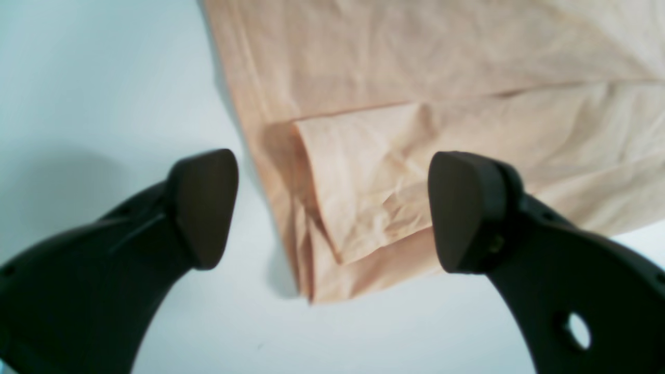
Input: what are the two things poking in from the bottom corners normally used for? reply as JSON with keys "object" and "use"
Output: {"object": "gripper fingers", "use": "grasping and holding objects"}
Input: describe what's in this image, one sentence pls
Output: A wrist camera view of a piece of fabric with a folded-over corner lying on a flat surface, with the two gripper fingers reaching in from the lower left and right.
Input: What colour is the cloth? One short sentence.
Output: The cloth is a light peach-beige.
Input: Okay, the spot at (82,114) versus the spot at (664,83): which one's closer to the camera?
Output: The spot at (82,114)
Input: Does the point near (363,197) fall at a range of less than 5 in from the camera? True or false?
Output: False
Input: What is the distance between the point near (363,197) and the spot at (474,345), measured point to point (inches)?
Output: 5.2 in
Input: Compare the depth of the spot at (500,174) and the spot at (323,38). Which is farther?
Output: The spot at (323,38)
